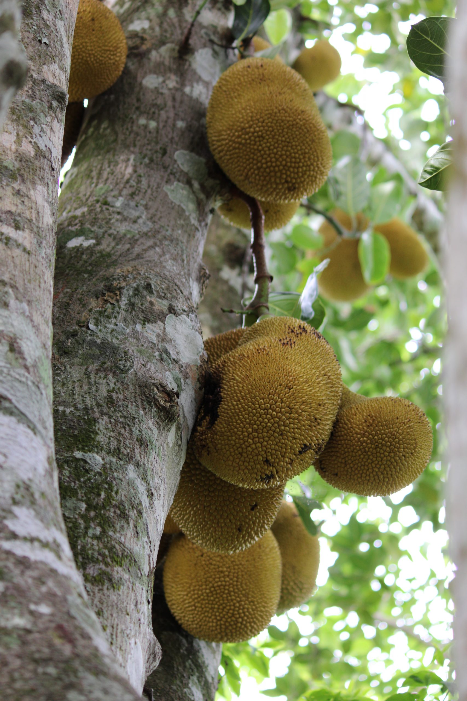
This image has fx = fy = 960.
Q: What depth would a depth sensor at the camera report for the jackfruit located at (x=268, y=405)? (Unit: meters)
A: 1.51
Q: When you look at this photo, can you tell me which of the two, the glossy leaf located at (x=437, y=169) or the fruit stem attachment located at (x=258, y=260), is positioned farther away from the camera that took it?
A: fruit stem attachment
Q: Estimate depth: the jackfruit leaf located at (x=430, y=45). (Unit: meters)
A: 1.63
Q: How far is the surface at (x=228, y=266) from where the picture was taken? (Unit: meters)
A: 2.39
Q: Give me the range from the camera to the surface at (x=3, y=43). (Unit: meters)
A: 0.97
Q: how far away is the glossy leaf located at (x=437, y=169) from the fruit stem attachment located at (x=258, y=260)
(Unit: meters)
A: 0.46
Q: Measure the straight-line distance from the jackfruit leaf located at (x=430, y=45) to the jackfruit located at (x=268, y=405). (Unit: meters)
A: 0.67
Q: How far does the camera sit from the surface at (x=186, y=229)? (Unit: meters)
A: 1.71
